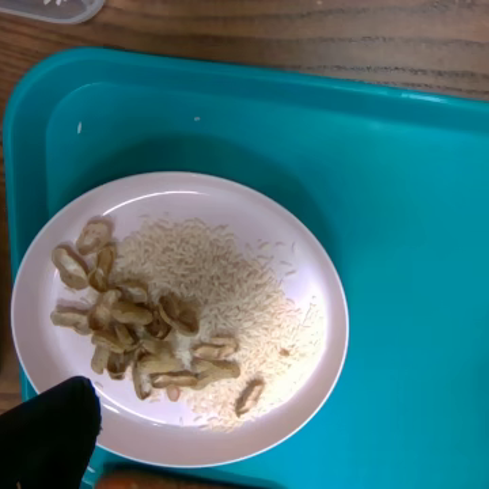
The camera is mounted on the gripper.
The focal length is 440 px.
To reach the white plate near (x=150, y=435), how far do I go left or right, up or down, forward or back in centimetres?
Answer:
For the tool tip to get to the white plate near (x=150, y=435), move it 9.5 centimeters to the left, 15.9 centimeters down and 12.7 centimeters forward.
